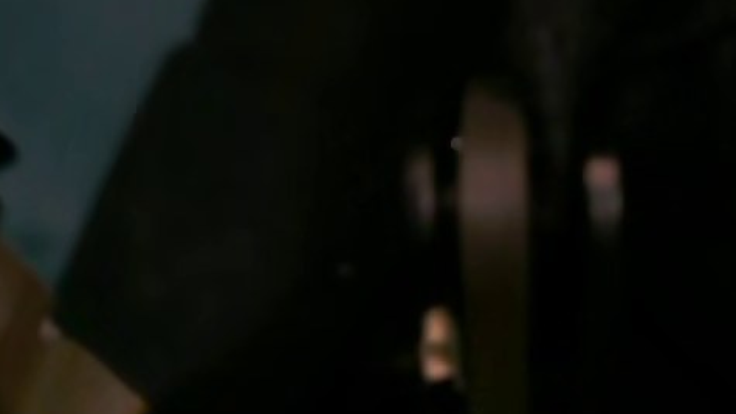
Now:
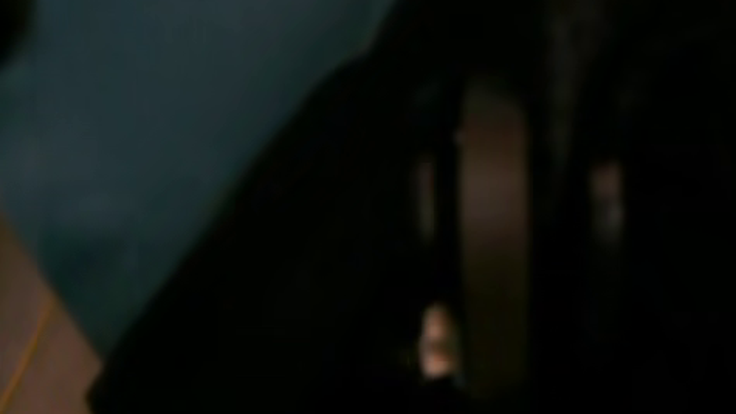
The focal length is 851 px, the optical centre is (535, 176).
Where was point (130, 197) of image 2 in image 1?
[84, 192]
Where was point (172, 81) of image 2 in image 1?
[104, 102]
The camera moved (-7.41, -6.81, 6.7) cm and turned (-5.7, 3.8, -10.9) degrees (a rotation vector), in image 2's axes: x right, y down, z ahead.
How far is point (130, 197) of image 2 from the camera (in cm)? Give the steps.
Same point in image 1: (84, 192)
Lens distortion: small
With the camera's turn undone = (84, 192) rotated by (5.7, -3.8, 10.9) degrees = (19, 11)
Parallax in y = 11 - 197 = -186 px
Pixels from centre = 11 - 176 = -165 px
Depth = (focal length · move down - pixels from centre · move ahead) / parallax = (851 · (-6.81) - (-165) · 6.7) / (-186) = (-5795.31 - (-1105.5)) / (-186) = -4689.81 / (-186) = 25.2 cm
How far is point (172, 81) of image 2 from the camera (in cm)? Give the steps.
Same point in image 1: (104, 102)
Lens distortion: small
With the camera's turn undone = (104, 102) rotated by (5.7, -3.8, 10.9) degrees = (53, -79)
Parallax in y = -79 - 81 = -160 px
Pixels from centre = -79 - 176 = -255 px
Depth = (focal length · move down - pixels from centre · move ahead) / parallax = (851 · (-6.81) - (-255) · 6.7) / (-160) = (-5795.31 - (-1708.5)) / (-160) = -4086.81 / (-160) = 25.5 cm
